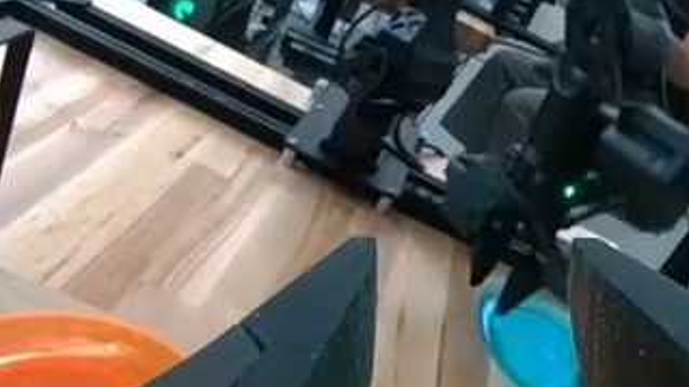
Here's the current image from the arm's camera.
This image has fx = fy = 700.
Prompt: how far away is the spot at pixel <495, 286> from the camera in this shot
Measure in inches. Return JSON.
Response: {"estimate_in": 27.2}

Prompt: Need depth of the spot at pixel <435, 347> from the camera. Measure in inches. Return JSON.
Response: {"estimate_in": 22.7}

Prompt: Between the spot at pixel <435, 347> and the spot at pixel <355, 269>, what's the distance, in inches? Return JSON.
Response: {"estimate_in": 19.8}

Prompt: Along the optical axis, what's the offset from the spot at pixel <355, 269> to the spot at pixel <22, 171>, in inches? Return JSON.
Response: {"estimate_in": 17.9}

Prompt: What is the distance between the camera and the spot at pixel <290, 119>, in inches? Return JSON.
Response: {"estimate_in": 30.5}

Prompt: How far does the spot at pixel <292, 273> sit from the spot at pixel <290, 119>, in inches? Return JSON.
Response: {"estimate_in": 9.6}

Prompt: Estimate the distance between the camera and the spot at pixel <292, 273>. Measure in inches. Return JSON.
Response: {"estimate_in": 22.9}

